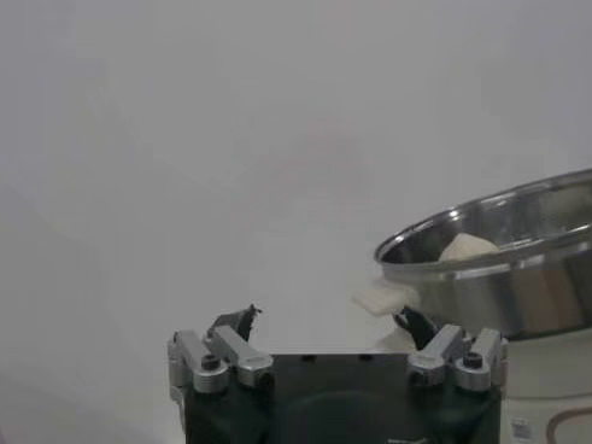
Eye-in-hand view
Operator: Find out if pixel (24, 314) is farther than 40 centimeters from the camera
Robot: Yes.
